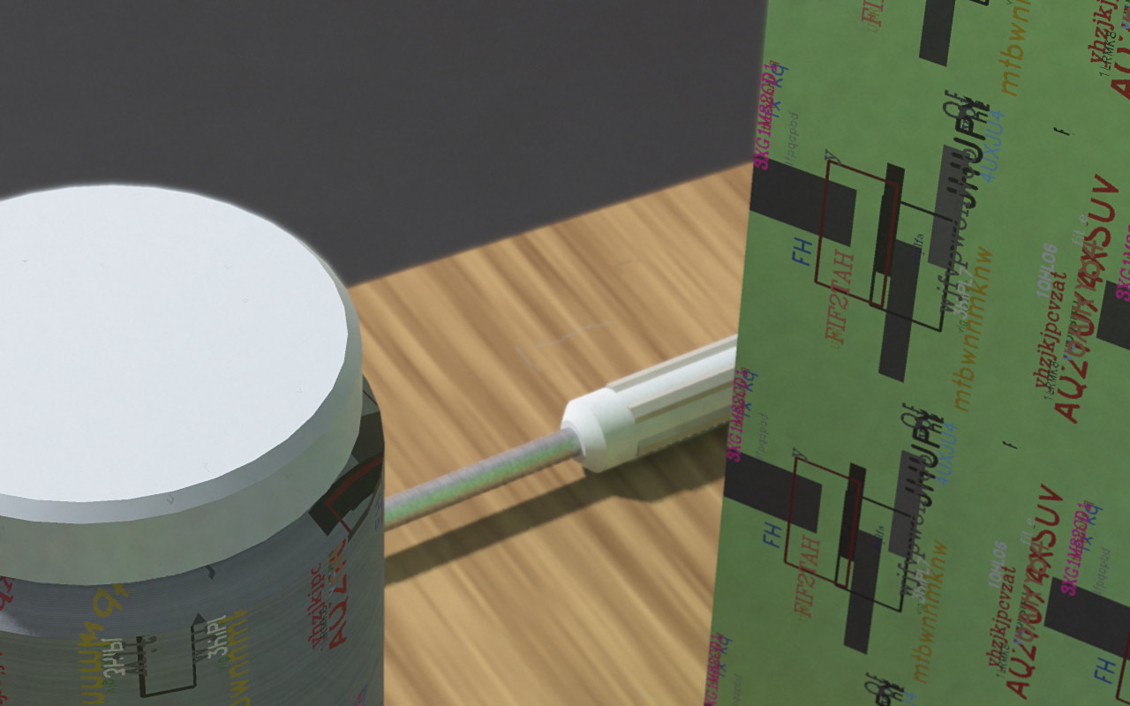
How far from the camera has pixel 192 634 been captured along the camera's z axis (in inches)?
17.31

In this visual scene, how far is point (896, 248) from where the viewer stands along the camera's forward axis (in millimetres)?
471

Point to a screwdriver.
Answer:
(598, 430)

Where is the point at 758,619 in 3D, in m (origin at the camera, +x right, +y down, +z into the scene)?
(0.031, 0.043, 0.529)

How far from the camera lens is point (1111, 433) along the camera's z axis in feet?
1.541

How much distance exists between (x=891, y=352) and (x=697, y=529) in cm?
14.5

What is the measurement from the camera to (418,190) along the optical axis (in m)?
1.872

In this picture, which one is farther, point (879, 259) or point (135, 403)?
point (879, 259)

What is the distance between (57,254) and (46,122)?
1.466 m

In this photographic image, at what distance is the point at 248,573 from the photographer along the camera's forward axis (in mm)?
443

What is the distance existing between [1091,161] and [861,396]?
0.205 feet

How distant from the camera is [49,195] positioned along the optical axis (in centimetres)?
47.8

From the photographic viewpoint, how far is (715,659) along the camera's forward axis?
0.540 meters

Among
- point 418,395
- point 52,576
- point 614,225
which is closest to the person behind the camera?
point 52,576

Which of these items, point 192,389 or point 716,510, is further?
point 716,510

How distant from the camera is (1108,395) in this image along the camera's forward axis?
46.6cm

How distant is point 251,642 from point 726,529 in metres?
0.102

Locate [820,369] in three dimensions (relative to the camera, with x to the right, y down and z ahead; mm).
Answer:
(38, 2, 492)
